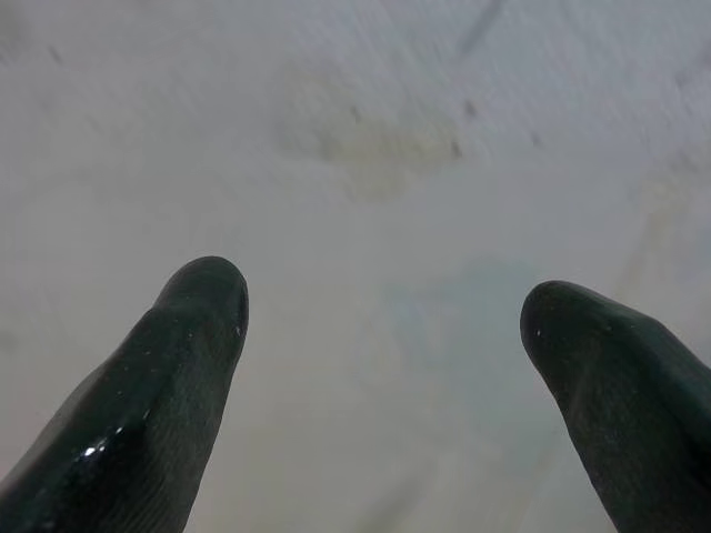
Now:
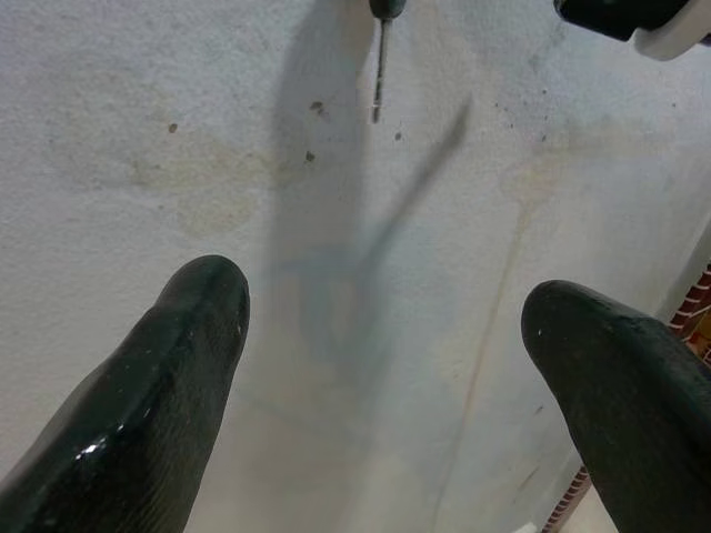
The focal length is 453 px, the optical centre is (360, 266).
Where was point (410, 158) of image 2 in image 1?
[546, 162]
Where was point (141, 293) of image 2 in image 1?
[307, 243]
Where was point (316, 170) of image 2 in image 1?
[460, 162]
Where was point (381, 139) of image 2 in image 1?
[520, 142]
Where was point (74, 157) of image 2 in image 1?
[285, 130]
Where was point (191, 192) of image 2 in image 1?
[359, 167]
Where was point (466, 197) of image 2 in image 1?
[595, 205]
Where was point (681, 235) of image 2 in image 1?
out of view
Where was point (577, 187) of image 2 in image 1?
out of view
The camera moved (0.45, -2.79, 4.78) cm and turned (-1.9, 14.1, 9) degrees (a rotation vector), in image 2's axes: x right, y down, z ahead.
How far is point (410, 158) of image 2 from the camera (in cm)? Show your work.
In image 1: (546, 162)
Lens distortion: small
Without the rotation = (546, 162) rotated by (1.9, -14.1, -9) degrees = (409, 135)
Disparity in y = 135 − 158 = -23 px
Pixels from centre = 135 − 266 = -131 px
Depth = (focal length × move down − pixels from centre × move ahead) / disparity = (453 × (-2.79) − (-131) × 4.78) / (-23) = (-1263.87 − (-626.18)) / (-23) = -637.69 / (-23) = 27.7 cm
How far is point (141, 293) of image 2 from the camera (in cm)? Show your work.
In image 1: (307, 243)
Lens distortion: small
Without the rotation = (307, 243) rotated by (1.9, -14.1, -9) degrees = (184, 244)
Disparity in y = 244 − 293 = -49 px
Pixels from centre = 244 − 266 = -22 px
Depth = (focal length × move down − pixels from centre × move ahead) / disparity = (453 × (-2.79) − (-22) × 4.78) / (-49) = (-1263.87 − (-105.16)) / (-49) = -1158.71 / (-49) = 23.6 cm
